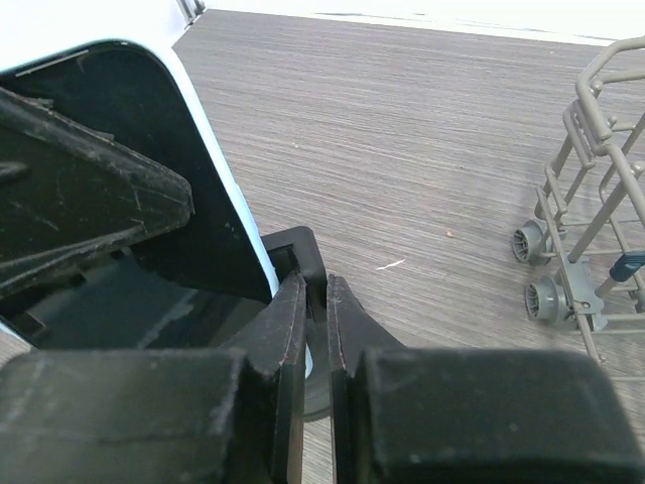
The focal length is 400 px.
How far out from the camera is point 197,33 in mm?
583

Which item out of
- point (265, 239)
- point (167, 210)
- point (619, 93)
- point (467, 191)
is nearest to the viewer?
point (167, 210)

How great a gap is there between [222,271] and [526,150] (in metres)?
0.35

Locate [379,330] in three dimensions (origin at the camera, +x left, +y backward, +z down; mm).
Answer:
(-13, -93, 21)

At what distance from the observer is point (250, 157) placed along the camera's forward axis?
1.409 feet

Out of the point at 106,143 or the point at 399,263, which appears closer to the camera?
the point at 106,143

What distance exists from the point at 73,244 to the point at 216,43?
1.819 feet

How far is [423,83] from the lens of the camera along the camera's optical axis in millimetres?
442

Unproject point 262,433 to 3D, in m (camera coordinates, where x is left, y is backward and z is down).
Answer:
(0.009, -0.057, 0.028)

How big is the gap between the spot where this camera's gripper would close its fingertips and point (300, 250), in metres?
0.02

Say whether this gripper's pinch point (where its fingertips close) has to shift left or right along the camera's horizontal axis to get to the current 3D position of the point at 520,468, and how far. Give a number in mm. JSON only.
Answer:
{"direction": "right", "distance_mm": 17}

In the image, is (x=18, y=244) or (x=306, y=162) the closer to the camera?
(x=18, y=244)

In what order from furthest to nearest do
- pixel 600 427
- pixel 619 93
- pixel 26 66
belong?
pixel 619 93, pixel 26 66, pixel 600 427

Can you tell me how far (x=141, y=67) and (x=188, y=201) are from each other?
0.110 feet

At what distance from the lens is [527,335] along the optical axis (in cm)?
28.7

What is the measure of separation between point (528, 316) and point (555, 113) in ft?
0.72

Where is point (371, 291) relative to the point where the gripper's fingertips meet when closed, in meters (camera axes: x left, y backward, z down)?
(-0.042, -0.176, 0.024)

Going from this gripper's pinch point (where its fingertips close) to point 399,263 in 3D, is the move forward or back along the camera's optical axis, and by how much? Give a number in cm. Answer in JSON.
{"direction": "forward", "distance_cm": 18.5}

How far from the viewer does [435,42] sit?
1.555 ft

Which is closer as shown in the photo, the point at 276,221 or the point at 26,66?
the point at 26,66

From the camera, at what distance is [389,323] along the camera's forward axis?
1.017 ft

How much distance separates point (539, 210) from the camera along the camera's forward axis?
10.85 inches

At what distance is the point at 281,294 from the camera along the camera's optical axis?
122mm

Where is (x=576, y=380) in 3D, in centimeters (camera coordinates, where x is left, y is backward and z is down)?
(-2.1, -3.2, 1.1)

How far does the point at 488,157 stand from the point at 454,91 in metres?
0.10

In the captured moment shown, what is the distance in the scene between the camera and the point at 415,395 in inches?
1.24

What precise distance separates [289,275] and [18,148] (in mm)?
85
